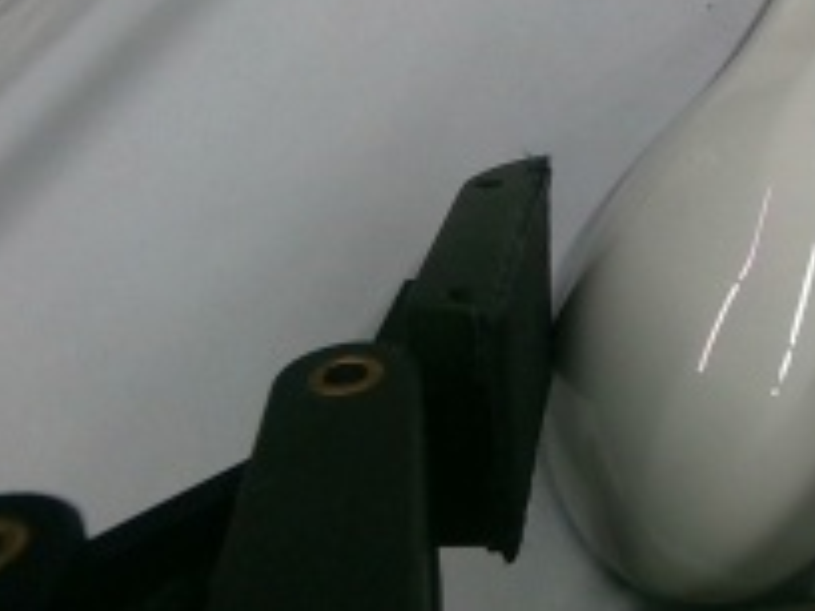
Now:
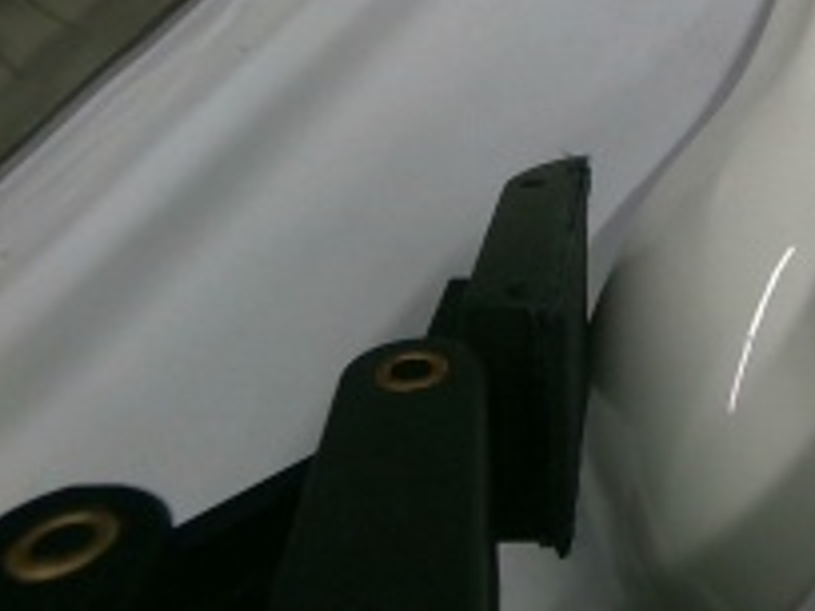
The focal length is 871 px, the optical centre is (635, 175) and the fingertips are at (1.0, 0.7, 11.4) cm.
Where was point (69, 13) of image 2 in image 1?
out of view
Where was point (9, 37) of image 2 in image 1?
out of view
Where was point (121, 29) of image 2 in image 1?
out of view
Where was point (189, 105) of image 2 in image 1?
[57, 44]
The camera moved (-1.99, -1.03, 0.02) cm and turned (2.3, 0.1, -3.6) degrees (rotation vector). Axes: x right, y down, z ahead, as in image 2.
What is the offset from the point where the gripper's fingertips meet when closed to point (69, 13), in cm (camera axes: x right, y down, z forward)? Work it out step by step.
In image 1: out of view, so can't triangulate
Depth ≈ 12.5 cm
Right of the camera = (x - centre x) · depth / focal length = (69 - 635) · 12.5 / 871 = -8.1 cm
Down from the camera = (y - centre y) · depth / focal length = (13 - 175) · 12.5 / 871 = -2.3 cm
From the fingertips = (right, down, depth) - fingertips = (-8.1, -2.3, 12.5) - (1.0, 0.7, 11.4) = (-9.1, -3.0, 1.1) cm
If I closed now, would that point be between the fingertips? no
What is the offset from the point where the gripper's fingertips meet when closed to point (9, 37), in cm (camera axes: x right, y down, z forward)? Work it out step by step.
In image 1: out of view, so can't triangulate
Depth ≈ 11.9 cm
Right of the camera = (x - centre x) · depth / focal length = (9 - 635) · 11.9 / 871 = -8.6 cm
Down from the camera = (y - centre y) · depth / focal length = (37 - 175) · 11.9 / 871 = -1.9 cm
From the fingertips = (right, down, depth) - fingertips = (-8.6, -1.9, 11.9) - (1.0, 0.7, 11.4) = (-9.6, -2.6, 0.5) cm
If I closed now, would that point be between the fingertips? no
